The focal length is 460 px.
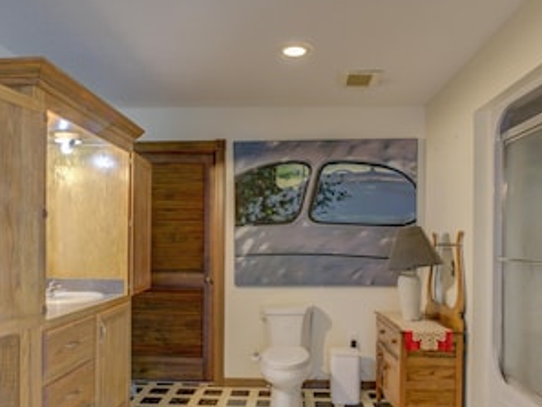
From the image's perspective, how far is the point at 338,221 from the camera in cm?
388

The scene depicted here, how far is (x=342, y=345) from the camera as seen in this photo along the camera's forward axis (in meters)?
3.78

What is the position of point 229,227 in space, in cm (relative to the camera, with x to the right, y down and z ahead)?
(-36, 22, 394)

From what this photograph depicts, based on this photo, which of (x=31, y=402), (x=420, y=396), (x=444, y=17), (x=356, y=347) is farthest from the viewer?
(x=356, y=347)

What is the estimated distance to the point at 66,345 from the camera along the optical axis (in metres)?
2.29

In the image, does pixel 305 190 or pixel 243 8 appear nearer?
pixel 243 8

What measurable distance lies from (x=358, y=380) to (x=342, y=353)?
0.24 m

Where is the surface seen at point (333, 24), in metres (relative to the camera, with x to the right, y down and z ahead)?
(0.32, -0.92, 2.44)

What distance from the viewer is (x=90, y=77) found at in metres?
3.30

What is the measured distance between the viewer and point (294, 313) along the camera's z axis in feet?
11.7

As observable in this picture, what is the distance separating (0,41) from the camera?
2739 mm

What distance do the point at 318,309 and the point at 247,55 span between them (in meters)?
2.13

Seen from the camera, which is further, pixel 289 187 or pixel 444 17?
pixel 289 187

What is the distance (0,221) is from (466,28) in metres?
2.44

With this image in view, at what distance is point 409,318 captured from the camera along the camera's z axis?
125 inches

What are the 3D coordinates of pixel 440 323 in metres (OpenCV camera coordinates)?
(1.18, 0.84, 3.09)

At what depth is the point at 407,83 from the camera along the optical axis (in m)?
3.32

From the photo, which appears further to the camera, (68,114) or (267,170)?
(267,170)

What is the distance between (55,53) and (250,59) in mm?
1204

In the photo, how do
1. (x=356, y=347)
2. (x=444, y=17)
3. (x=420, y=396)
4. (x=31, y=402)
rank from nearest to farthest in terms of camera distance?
(x=31, y=402)
(x=444, y=17)
(x=420, y=396)
(x=356, y=347)

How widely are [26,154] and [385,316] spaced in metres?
2.53

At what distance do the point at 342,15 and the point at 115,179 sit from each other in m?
1.85

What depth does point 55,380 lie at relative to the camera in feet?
7.10
